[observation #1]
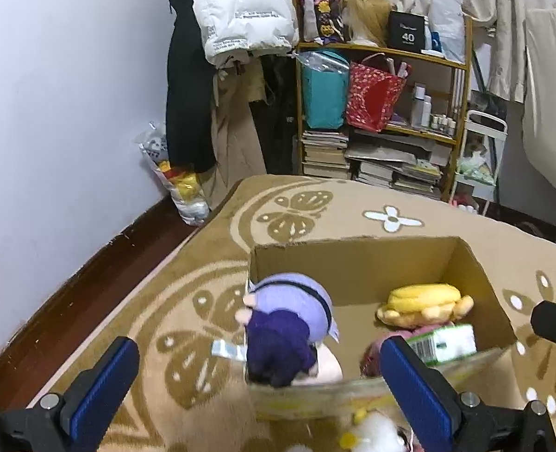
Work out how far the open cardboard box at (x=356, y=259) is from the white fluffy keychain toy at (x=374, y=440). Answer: Around 7.2 inches.
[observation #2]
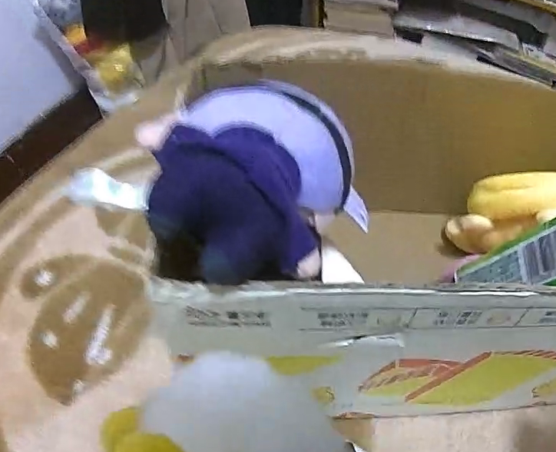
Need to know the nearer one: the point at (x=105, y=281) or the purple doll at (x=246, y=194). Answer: That would be the purple doll at (x=246, y=194).
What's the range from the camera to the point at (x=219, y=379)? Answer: The point at (x=219, y=379) sits about 3.9 inches away.
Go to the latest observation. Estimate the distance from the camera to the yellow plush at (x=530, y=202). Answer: 8.6 inches from the camera.
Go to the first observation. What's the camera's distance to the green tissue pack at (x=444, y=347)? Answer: Depth: 6.7 inches.
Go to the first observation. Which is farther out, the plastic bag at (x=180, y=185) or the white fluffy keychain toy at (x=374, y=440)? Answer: The plastic bag.
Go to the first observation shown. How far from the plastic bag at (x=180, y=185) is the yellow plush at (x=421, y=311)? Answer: I get 42.9 inches.
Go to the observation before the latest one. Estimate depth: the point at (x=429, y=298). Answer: The point at (x=429, y=298) sits about 10.0 inches away.
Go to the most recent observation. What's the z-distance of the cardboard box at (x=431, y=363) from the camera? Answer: Estimated at 6.6 inches.
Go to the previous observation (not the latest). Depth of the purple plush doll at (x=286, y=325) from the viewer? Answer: I'd say 7.1 inches.
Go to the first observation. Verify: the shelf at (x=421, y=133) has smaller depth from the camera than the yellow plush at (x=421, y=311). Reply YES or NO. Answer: NO
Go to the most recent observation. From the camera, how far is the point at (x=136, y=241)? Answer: About 12.0 inches from the camera.
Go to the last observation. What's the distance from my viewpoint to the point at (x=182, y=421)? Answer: 3.5 inches or so.
